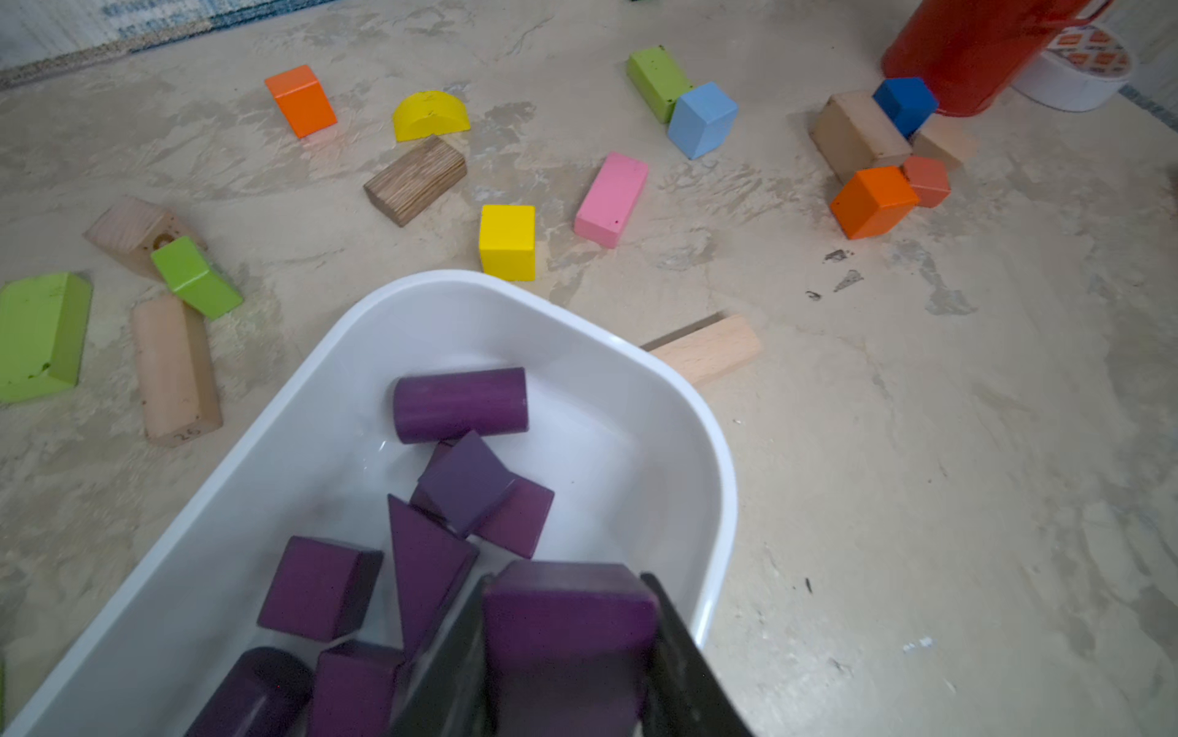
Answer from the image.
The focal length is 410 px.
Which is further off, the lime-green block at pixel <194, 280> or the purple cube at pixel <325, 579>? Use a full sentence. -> Of the lime-green block at pixel <194, 280> and the purple cube at pixel <325, 579>, the more remote from the camera is the lime-green block.
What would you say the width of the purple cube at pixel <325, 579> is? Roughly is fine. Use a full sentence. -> A gripper closing on the purple cube at pixel <325, 579> needs an opening of about 4 cm.
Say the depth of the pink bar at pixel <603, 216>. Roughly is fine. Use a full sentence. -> Relative to the camera, the pink bar at pixel <603, 216> sits at a depth of 25 cm.
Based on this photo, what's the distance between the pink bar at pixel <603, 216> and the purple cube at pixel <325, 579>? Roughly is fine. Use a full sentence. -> The pink bar at pixel <603, 216> and the purple cube at pixel <325, 579> sit about 22 cm from each other.
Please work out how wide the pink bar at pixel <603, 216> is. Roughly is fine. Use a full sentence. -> To fit around the pink bar at pixel <603, 216>, the fingers should spread 3 cm.
